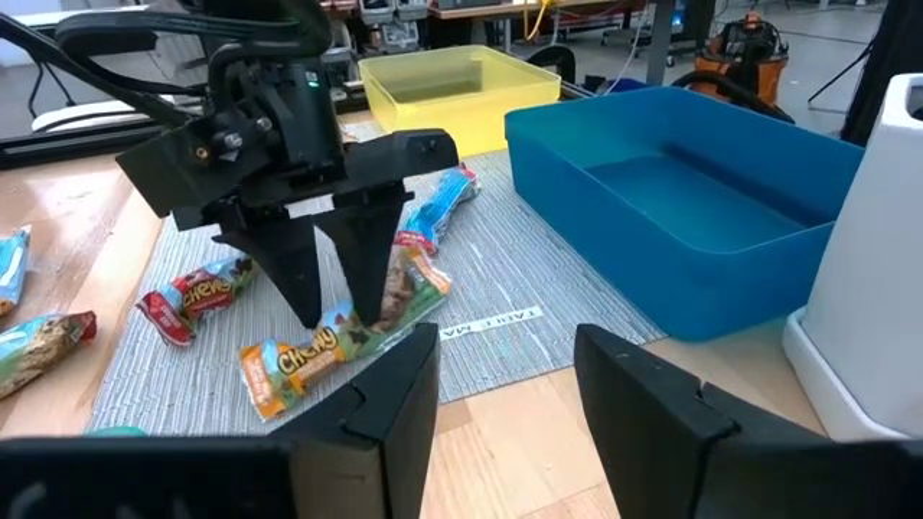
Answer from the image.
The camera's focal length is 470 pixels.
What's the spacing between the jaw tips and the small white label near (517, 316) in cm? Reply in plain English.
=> I estimate 19.4 centimeters.
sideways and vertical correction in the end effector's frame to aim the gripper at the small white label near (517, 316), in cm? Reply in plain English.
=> Move the gripper 2.3 centimeters to the right and 8.2 centimeters down.
